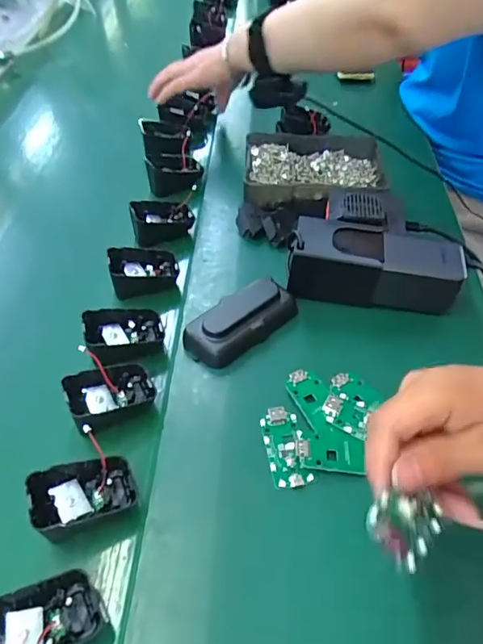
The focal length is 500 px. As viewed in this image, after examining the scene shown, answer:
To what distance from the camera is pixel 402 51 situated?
0.568 metres

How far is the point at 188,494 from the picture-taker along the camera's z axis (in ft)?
1.175

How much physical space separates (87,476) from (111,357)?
102mm

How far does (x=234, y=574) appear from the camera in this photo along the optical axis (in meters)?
0.327

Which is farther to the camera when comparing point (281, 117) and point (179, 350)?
point (281, 117)

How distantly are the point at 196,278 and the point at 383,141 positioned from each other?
31.2cm

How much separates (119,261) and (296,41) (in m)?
0.382

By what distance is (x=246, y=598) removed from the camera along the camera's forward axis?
31.9 centimetres

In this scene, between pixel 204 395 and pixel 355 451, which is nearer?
pixel 355 451

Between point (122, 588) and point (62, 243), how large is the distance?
881 millimetres

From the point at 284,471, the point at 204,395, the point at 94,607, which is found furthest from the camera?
the point at 204,395

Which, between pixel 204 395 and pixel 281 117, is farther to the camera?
pixel 281 117

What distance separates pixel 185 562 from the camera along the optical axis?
330 mm

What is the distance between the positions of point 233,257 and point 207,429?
0.691 feet

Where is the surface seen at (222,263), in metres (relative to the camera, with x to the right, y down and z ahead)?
(-0.020, -0.062, 0.524)

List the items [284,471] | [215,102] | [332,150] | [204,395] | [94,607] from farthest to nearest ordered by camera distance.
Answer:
[215,102]
[332,150]
[204,395]
[284,471]
[94,607]

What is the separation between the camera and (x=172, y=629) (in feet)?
0.997

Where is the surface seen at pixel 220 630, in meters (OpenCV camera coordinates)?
(-0.013, 0.190, 0.306)

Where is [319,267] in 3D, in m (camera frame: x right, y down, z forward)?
(0.071, -0.050, 0.453)

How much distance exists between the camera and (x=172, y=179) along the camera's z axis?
0.608 m

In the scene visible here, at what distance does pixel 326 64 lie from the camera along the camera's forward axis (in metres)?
0.699

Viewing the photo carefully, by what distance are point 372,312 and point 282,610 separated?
0.272 m

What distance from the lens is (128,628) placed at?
0.997 ft
